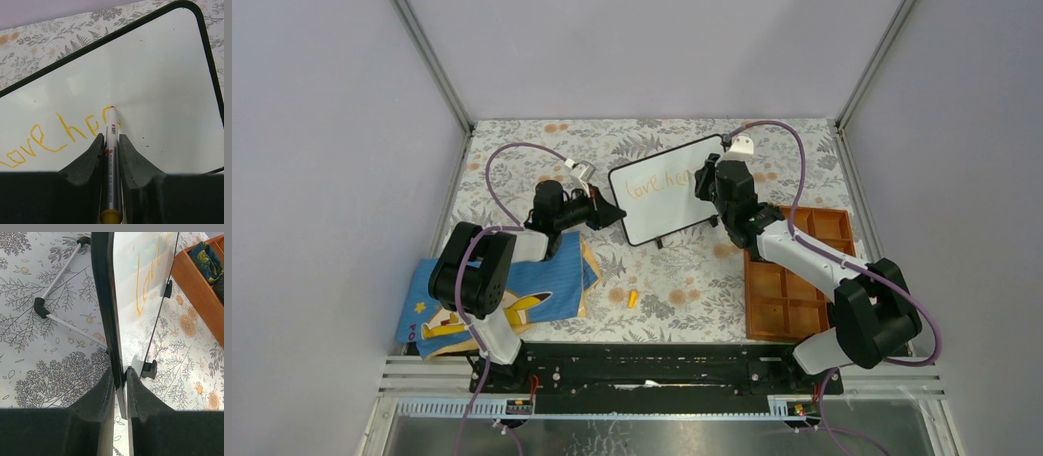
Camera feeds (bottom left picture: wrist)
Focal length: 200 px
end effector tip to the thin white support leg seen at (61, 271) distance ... 18 cm
